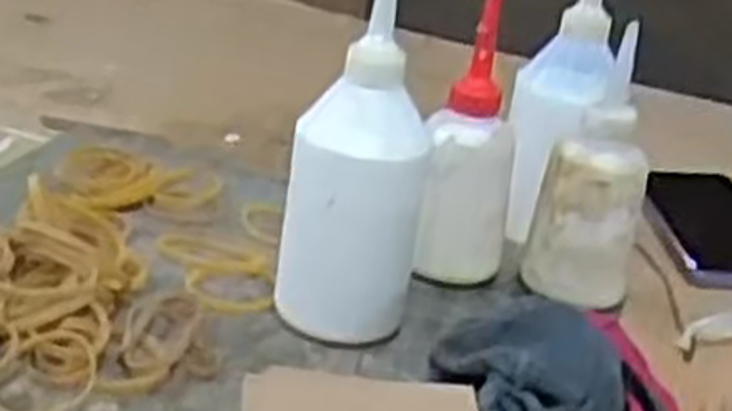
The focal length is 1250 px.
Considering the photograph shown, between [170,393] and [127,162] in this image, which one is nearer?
[170,393]

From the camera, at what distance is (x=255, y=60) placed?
1.06 meters

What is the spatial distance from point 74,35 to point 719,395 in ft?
2.11

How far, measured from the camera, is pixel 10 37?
104.1cm

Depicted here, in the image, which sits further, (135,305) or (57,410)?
(135,305)

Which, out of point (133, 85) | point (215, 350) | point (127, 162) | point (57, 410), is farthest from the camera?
point (133, 85)

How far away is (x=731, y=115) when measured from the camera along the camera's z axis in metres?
1.11

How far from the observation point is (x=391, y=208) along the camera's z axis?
0.64 metres

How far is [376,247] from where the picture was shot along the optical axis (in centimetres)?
65.7

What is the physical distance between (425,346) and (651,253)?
0.21 metres

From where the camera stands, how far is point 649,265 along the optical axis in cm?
79.2

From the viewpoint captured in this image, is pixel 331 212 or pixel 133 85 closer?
pixel 331 212

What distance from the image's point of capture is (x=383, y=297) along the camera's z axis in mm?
679

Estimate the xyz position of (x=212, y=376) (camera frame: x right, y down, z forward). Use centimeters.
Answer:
(-7.6, 8.4, 61.5)

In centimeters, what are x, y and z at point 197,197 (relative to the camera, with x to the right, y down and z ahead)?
(-10.7, -0.5, 78.9)

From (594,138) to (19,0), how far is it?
63.3 centimetres

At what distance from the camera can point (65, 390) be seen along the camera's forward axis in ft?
1.91

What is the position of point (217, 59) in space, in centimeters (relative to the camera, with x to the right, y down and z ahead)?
(-12.6, -12.4, 104.9)

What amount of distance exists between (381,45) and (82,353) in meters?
0.21

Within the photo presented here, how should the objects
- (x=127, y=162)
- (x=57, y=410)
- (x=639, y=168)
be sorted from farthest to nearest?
(x=127, y=162), (x=639, y=168), (x=57, y=410)

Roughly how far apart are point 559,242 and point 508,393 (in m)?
0.18

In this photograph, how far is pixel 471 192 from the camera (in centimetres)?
72.8

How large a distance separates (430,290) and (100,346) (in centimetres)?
21.8
